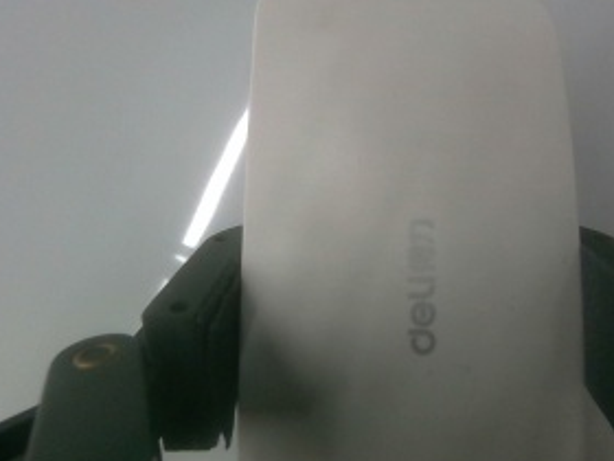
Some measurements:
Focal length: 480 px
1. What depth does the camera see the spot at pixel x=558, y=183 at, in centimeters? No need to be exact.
9 centimeters
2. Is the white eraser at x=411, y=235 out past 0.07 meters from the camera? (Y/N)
Y
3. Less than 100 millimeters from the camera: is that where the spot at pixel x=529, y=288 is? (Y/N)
Y
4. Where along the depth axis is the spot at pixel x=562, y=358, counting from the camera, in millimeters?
81 millimeters
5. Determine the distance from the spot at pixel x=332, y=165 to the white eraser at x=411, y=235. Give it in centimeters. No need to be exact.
2 centimeters
